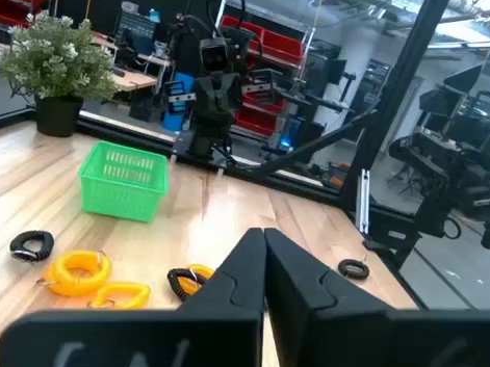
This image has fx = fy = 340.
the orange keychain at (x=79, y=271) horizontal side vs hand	left
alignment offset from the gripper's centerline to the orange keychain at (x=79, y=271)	left by 17 centimeters / down by 14 centimeters
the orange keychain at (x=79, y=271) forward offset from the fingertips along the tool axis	19 centimeters
